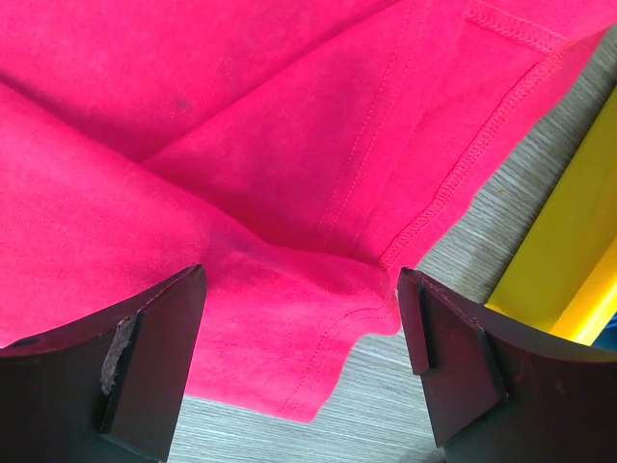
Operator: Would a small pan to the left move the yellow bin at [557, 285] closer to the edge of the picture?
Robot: yes
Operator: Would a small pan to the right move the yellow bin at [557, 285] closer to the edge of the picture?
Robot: no
